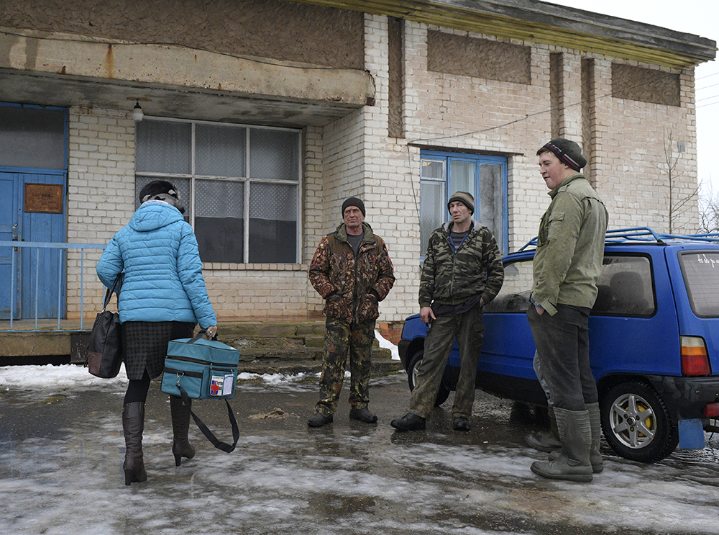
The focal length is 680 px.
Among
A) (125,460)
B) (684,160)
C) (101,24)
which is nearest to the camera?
(125,460)

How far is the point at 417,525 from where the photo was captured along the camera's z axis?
3.26m

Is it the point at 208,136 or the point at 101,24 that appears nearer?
the point at 101,24

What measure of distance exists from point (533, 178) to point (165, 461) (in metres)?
7.99

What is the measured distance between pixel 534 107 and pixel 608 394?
7.04 m

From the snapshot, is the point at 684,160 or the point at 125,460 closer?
the point at 125,460

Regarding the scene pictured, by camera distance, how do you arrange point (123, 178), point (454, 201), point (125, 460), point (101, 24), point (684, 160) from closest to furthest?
1. point (125, 460)
2. point (454, 201)
3. point (101, 24)
4. point (123, 178)
5. point (684, 160)

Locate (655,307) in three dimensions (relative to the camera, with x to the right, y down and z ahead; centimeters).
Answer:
(191, 26, 443)

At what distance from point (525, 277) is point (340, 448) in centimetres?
210

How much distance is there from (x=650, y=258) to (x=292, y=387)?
4.26 meters

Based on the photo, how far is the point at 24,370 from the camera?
25.3ft

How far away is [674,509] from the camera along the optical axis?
350 cm

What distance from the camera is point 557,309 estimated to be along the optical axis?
166 inches

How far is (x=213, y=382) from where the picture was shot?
4047 millimetres

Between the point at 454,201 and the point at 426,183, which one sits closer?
the point at 454,201

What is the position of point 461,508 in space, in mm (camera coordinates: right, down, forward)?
(522, 1236, 3514)

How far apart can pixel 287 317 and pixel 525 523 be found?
709 cm

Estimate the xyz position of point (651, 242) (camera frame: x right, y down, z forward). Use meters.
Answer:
(2.01, -0.17, 4.70)

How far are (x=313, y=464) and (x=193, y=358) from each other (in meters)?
1.04

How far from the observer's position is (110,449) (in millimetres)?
4719

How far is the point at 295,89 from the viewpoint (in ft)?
30.0

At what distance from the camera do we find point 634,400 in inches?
179

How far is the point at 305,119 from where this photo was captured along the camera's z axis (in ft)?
33.9
